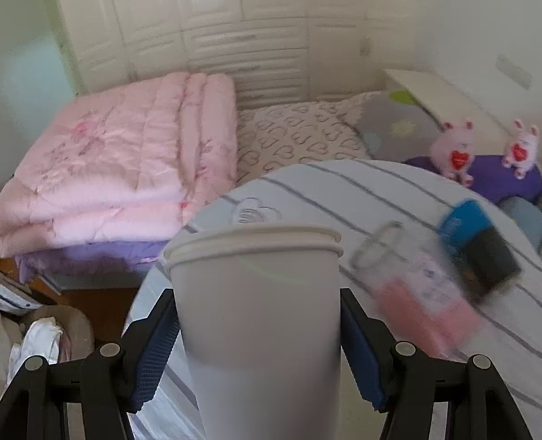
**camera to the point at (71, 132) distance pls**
91.6 centimetres

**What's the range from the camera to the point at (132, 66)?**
148.4 centimetres

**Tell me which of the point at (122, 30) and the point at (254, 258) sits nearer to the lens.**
the point at (254, 258)

